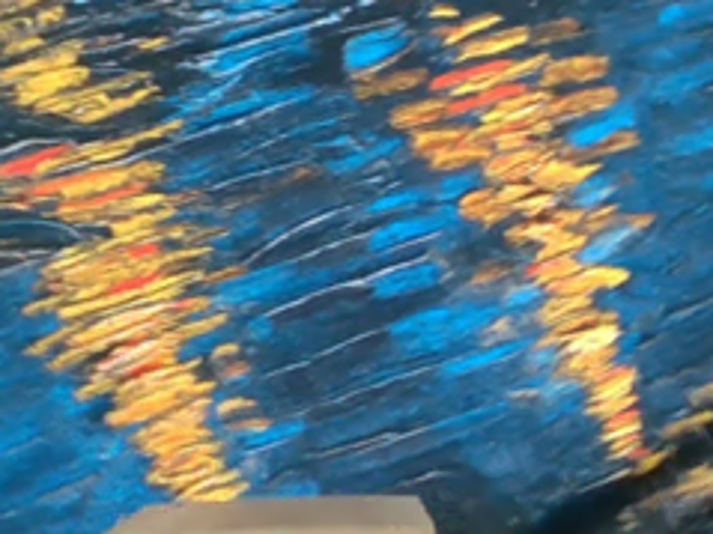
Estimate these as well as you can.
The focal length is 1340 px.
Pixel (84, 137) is 0.0 centimeters above the tabletop.
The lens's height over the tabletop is 44.5 centimeters.
